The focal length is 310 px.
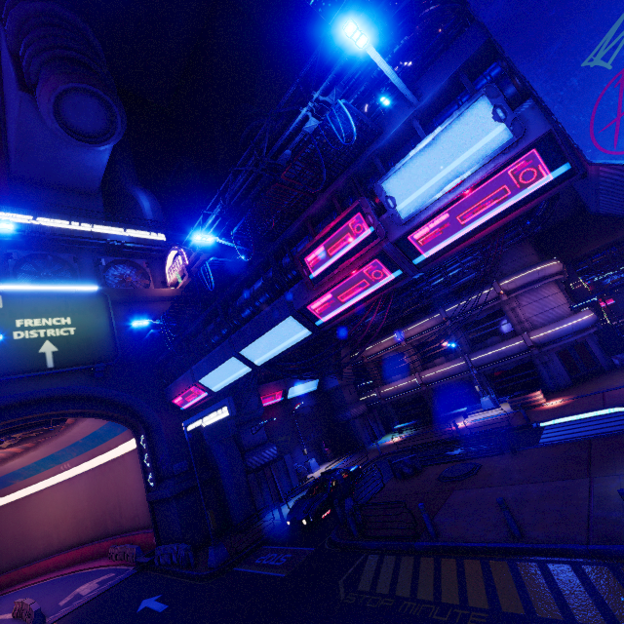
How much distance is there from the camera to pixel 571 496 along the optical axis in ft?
32.7

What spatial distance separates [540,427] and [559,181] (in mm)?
15453

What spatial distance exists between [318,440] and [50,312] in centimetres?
2456

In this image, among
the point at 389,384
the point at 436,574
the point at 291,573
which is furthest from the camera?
the point at 389,384

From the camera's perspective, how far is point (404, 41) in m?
40.2

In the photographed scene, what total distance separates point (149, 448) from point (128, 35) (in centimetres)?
6188

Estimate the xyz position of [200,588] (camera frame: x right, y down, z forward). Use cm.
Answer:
(-511, 1265, 1428)

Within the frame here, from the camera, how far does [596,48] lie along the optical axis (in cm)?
652

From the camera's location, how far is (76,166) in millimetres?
32750

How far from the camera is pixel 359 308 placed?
1250 centimetres

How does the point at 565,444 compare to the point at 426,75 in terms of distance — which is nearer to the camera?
the point at 426,75

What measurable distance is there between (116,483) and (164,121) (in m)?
60.9

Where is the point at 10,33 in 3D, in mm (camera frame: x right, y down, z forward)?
(-26930, -24842, 27844)

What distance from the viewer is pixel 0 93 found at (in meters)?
32.1

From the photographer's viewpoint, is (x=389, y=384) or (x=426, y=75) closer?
(x=426, y=75)

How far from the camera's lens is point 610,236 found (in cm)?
2706

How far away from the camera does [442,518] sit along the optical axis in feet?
38.5

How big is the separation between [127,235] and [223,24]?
148 ft

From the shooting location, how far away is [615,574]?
6.90 m

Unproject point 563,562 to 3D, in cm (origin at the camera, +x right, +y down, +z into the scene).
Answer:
(628, 626, 780)

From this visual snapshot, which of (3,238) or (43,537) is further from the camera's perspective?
(43,537)

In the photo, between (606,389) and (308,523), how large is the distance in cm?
1954

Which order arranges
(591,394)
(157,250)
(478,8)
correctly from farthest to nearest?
1. (157,250)
2. (591,394)
3. (478,8)
